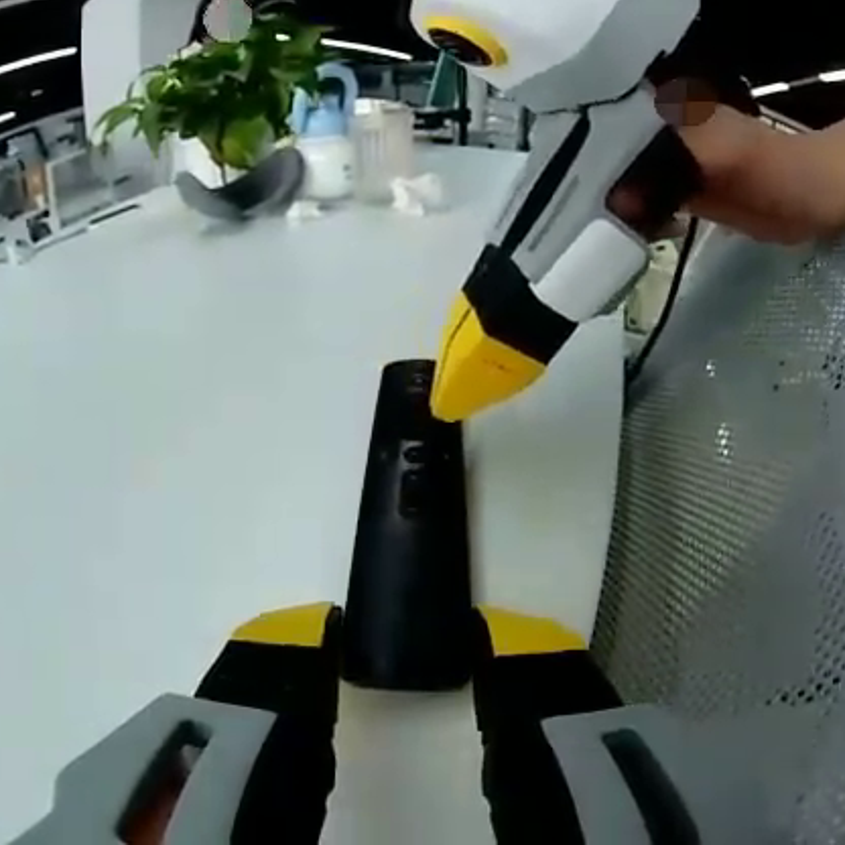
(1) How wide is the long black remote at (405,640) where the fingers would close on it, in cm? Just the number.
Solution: 3.6
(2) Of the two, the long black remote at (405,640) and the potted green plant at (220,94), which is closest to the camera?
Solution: long black remote
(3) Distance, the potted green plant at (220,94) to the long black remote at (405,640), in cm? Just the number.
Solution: 61.4
